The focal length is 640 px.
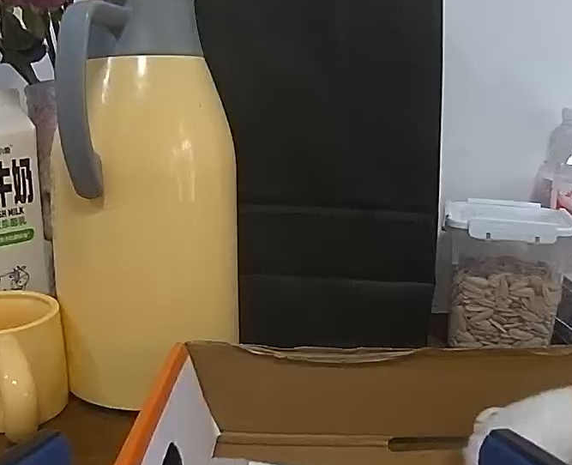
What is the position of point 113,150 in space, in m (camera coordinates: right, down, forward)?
(-0.111, -0.054, 0.403)

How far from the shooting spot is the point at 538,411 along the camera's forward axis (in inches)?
12.03

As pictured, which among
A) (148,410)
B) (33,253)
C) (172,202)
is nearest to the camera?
(148,410)

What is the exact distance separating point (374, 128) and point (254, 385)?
25.4 centimetres

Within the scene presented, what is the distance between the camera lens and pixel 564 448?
289 mm

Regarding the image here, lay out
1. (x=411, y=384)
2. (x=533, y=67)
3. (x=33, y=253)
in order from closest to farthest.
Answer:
(x=411, y=384)
(x=33, y=253)
(x=533, y=67)

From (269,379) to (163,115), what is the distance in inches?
7.28

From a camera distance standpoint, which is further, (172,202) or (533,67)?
(533,67)

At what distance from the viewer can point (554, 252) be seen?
523 millimetres

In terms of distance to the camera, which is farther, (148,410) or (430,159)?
(430,159)

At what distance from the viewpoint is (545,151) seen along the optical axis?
0.642 metres

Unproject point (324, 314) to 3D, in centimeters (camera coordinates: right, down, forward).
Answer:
(3.5, 7.3, 56.9)

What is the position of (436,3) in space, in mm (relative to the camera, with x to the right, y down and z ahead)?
(125, -193, 503)

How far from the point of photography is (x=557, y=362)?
0.385 m

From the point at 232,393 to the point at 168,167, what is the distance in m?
0.153

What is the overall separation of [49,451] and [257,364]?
261 mm

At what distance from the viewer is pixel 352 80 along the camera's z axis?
534 millimetres

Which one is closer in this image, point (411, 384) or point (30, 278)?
point (411, 384)

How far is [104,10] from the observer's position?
37.6 centimetres

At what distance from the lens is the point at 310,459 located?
0.380 meters

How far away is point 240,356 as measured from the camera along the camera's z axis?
387 mm

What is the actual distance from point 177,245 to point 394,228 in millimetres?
207

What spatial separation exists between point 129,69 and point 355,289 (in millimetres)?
276
